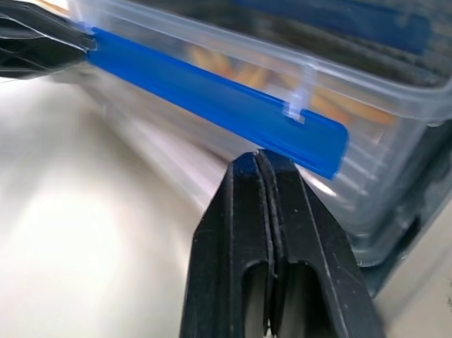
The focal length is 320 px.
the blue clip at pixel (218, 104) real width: 1.7 cm.
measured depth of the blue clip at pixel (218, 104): 12.0 cm.
